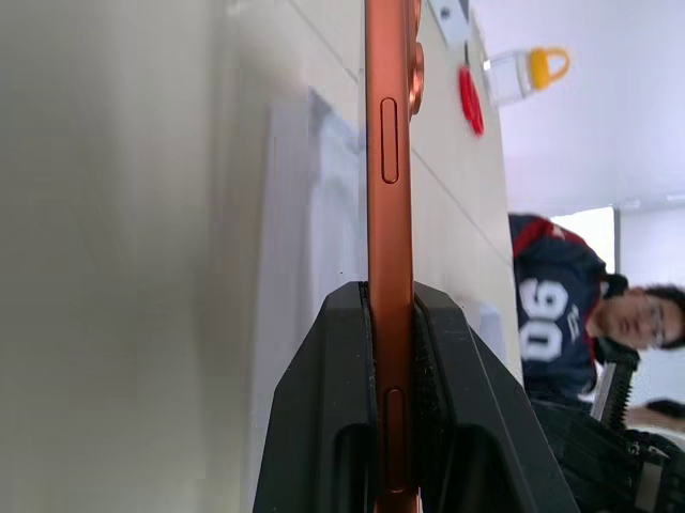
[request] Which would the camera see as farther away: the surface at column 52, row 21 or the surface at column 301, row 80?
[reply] the surface at column 301, row 80
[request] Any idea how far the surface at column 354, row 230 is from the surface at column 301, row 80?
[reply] 8.3cm
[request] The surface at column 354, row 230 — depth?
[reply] 23.7cm
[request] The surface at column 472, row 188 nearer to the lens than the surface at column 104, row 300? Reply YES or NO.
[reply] NO
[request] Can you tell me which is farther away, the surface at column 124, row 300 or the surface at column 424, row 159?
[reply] the surface at column 424, row 159
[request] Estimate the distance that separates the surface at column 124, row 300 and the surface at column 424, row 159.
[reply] 29.9cm
